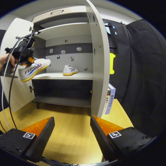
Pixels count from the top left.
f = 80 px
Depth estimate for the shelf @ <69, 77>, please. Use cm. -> Depth: 43.2 cm.
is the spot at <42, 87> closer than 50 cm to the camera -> No
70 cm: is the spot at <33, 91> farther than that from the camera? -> No
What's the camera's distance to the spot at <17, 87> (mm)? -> Estimated at 327 mm.
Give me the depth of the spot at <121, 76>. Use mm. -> Estimated at 914 mm.
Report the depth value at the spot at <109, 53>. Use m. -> 0.144 m.
